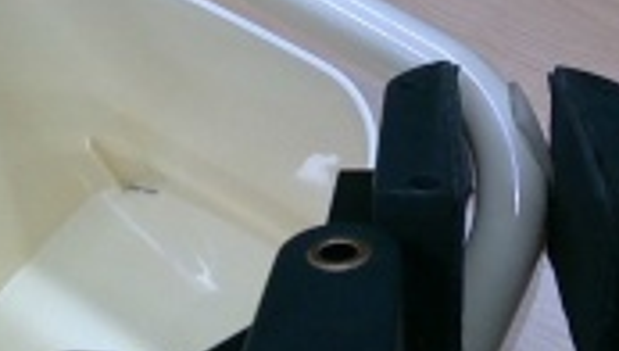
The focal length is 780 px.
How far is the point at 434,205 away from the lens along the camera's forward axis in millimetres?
74

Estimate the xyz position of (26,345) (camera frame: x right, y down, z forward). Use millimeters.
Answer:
(-93, 56, 288)

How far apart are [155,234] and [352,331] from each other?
0.24 meters

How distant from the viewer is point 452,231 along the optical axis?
75 mm

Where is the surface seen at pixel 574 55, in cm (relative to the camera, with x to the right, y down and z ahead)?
(11.4, -5.1, 32.1)

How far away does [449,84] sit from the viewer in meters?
0.09

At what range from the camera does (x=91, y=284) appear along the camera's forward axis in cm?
29.3

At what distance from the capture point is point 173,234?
0.30 metres

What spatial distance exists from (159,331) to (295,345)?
0.23 meters

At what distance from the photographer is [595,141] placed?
3.16 inches

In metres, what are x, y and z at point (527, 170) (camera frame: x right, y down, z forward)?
(0.026, -0.001, 0.091)

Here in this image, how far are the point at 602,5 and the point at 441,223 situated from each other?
0.963ft

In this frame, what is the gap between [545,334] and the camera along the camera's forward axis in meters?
0.27

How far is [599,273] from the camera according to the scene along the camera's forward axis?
7.5 cm

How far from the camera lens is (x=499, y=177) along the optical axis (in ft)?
0.30
